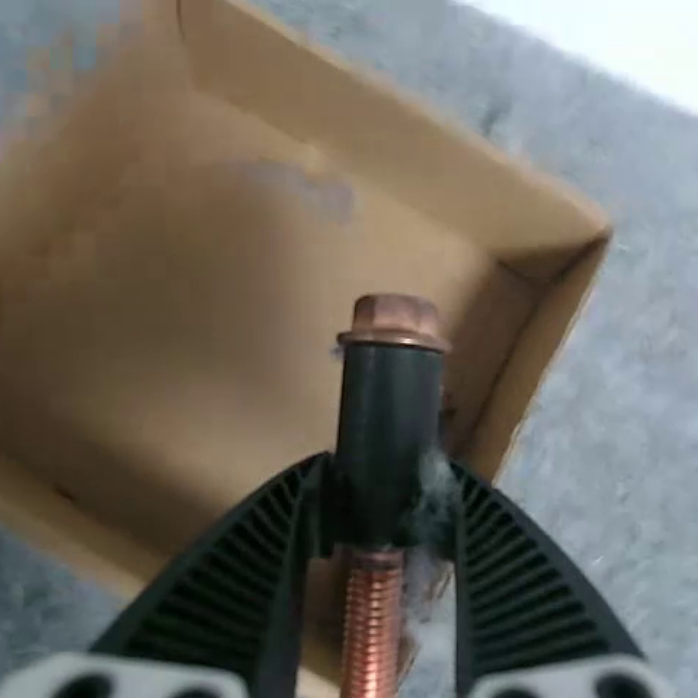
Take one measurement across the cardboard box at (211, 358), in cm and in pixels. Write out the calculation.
Real size ~ 15.9 cm
Opposite edges: (89, 575), (369, 78)
Size in the image = sqrt((369 - 89)**2 + (575 - 78)**2) = 570 px
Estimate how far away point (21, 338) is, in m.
0.210
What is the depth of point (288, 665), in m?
0.091
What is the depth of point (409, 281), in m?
0.240
